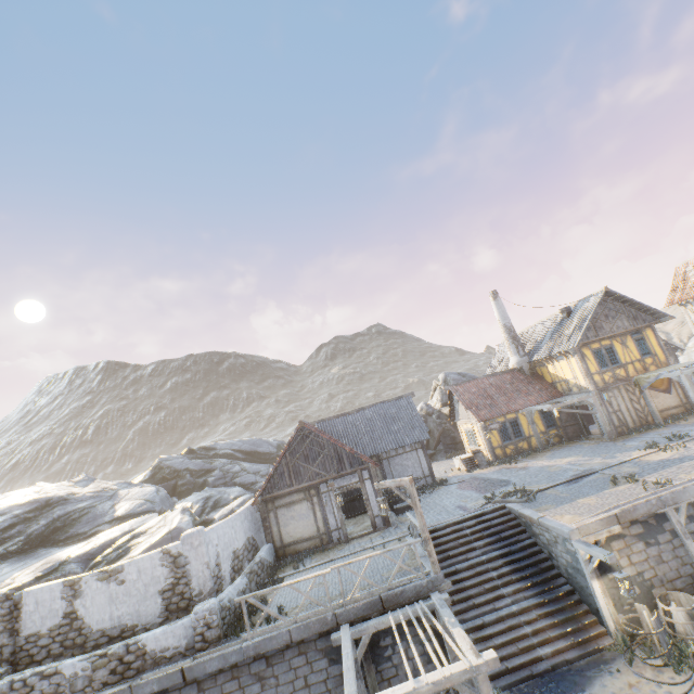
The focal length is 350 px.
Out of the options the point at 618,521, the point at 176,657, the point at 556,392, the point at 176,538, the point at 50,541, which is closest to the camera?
the point at 176,657

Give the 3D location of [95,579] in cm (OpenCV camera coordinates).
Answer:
(-832, 771, 1150)

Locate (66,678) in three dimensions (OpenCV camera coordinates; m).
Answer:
(-8.14, 9.62, 10.08)

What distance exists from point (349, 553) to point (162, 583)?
7095 millimetres

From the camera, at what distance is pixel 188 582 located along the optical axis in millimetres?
11594

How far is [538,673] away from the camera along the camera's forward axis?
33.6ft

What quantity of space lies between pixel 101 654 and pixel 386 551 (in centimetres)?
896

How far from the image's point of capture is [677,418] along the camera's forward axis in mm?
21016

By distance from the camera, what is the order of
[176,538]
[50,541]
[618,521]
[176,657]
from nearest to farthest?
1. [176,657]
2. [618,521]
3. [176,538]
4. [50,541]

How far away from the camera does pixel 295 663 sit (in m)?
10.2

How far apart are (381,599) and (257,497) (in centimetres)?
743

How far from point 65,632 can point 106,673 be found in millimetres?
2243

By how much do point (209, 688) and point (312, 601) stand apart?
3501 millimetres

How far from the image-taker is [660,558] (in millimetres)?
11297

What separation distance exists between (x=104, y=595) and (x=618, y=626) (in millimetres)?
16248

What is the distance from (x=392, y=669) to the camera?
10180 millimetres

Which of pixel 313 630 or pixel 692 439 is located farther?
pixel 692 439

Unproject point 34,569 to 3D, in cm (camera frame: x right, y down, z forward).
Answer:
(-1404, 1000, 1557)

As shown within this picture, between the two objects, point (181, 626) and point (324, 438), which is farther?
point (324, 438)

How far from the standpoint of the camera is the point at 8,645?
10828 millimetres

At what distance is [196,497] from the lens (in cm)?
2652

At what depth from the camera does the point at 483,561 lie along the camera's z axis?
43.9 feet

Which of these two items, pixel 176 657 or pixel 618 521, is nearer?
pixel 176 657
